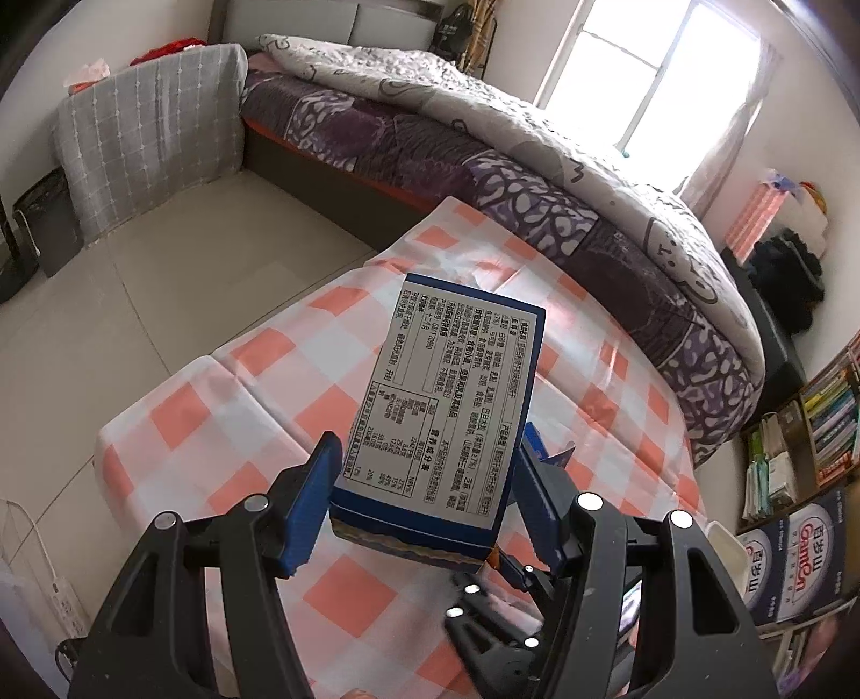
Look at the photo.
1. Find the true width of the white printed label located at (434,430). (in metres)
Just about 0.052 m.
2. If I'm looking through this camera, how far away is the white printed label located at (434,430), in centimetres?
It's 10.5 cm away.
